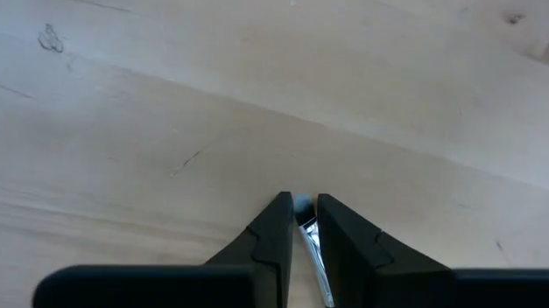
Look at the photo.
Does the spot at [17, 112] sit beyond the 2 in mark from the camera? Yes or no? yes
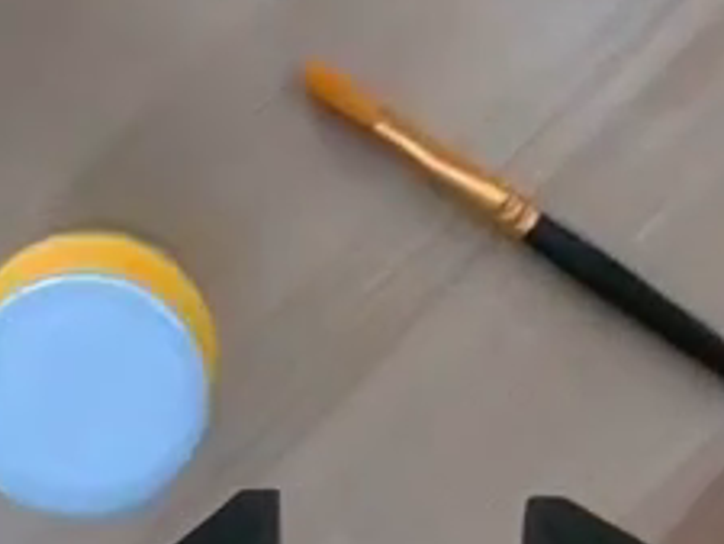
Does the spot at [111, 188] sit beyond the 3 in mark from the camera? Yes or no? yes
